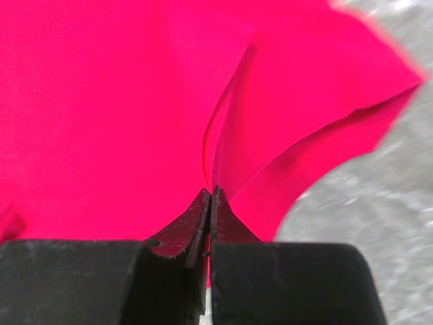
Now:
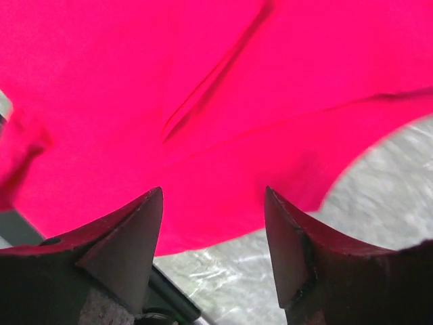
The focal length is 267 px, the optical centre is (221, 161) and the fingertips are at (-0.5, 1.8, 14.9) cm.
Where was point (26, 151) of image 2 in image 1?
[2, 236]
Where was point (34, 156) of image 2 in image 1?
[8, 239]
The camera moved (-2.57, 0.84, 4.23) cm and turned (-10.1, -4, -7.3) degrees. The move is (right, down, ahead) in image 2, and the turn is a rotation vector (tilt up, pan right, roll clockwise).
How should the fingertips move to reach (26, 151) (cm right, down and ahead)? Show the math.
Match in image 1: (2, 236)
Lens distortion: small
Corrected for the turn = (2, 236) rotated by (10.1, 4, 7.3) degrees = (32, 160)
Parallax in y = 160 - 151 = 9 px, too small to triangulate
Estimated depth: about 24.1 cm
Right of the camera: about -17.9 cm
Down from the camera: about -0.9 cm
From the fingertips = (right, down, depth) - fingertips = (-17.9, -0.9, 24.1) - (-0.5, 1.8, 14.9) = (-17.4, -2.7, 9.2) cm
Is that point where the fingertips would close? no
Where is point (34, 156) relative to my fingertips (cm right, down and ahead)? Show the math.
Match in image 1: (8, 239)
Lens distortion: small
Corrected for the turn = (8, 239) rotated by (10.1, 4, 7.3) degrees = (37, 163)
Parallax in y = 163 - 156 = 7 px, too small to triangulate
Estimated depth: about 24.9 cm
Right of the camera: about -17.7 cm
Down from the camera: about -0.5 cm
From the fingertips = (right, down, depth) - fingertips = (-17.7, -0.5, 24.9) - (-0.5, 1.8, 14.9) = (-17.2, -2.3, 10.0) cm
Is that point where the fingertips would close? no
